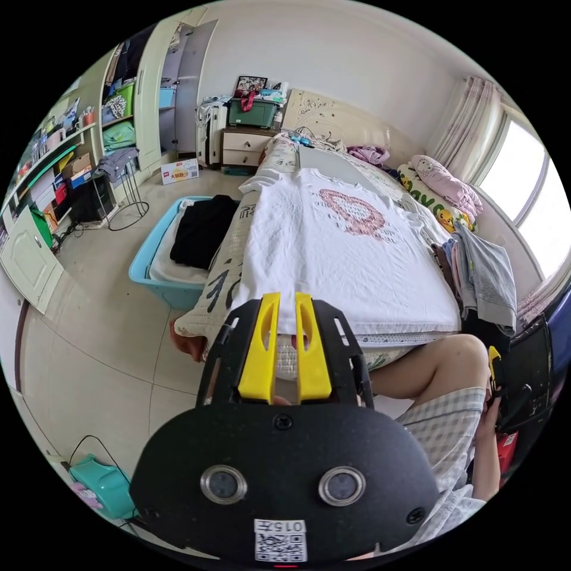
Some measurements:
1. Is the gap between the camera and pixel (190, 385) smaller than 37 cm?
nope
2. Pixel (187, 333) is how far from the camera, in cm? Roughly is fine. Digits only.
25
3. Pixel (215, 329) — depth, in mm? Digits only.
207
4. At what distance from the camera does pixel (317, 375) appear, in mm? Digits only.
66
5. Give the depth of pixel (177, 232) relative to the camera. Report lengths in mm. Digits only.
536
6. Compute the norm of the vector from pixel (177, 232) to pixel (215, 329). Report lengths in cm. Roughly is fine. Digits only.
54
